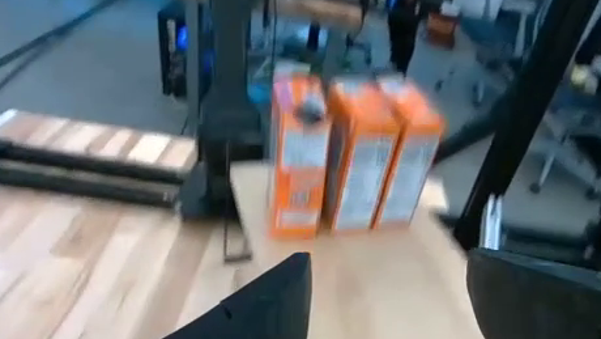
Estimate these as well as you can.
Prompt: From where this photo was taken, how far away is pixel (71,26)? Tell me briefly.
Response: Pixel (71,26) sits 126.2 in from the camera.

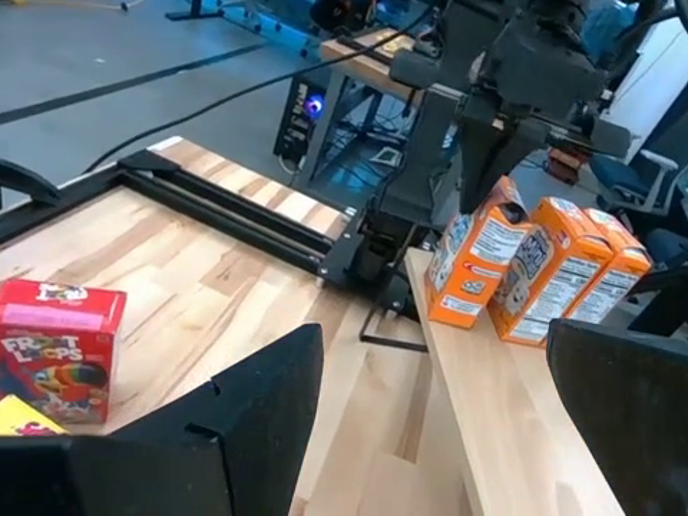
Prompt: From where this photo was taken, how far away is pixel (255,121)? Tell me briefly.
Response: Pixel (255,121) sits 115.4 in from the camera.

